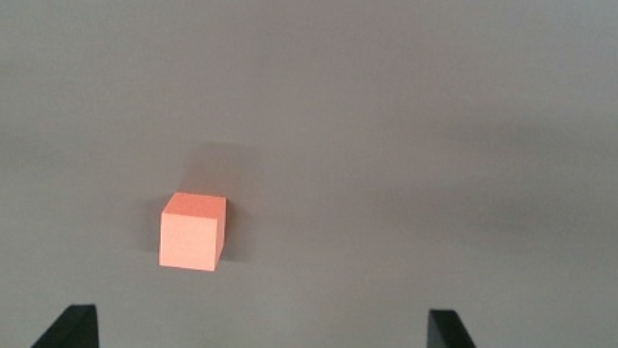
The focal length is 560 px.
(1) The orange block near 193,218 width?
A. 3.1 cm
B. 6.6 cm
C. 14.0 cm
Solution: B
